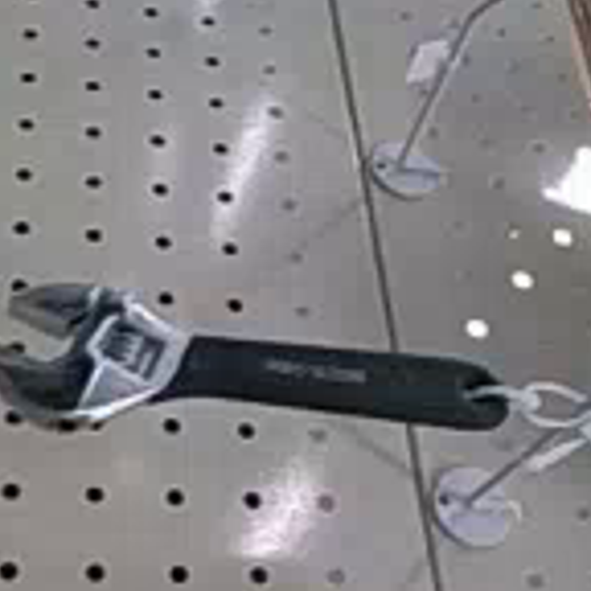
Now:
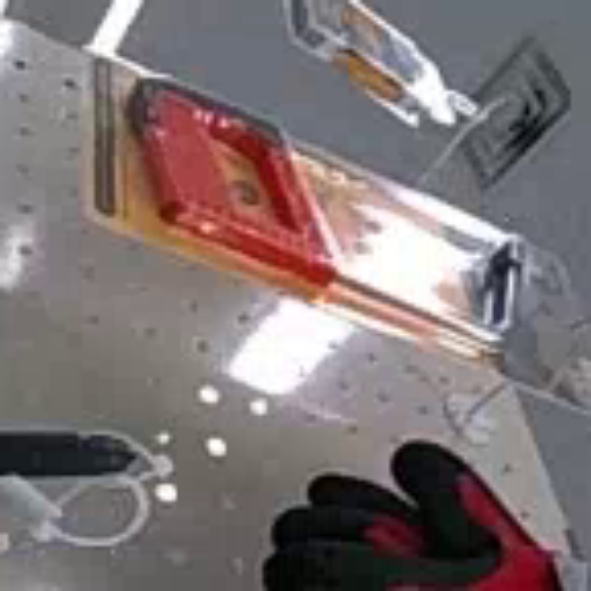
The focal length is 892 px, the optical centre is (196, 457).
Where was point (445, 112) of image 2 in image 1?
out of view
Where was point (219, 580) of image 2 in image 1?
out of view
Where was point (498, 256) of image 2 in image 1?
out of view
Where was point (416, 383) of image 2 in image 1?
out of view
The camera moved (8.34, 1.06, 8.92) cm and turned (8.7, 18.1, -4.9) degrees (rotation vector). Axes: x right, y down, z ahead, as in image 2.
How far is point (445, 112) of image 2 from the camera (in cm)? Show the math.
Match in image 1: out of view, so can't triangulate
Depth by eye ≈ 52.3 cm
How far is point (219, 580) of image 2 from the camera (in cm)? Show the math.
Match in image 1: out of view, so can't triangulate
Depth by eye ≈ 35.6 cm
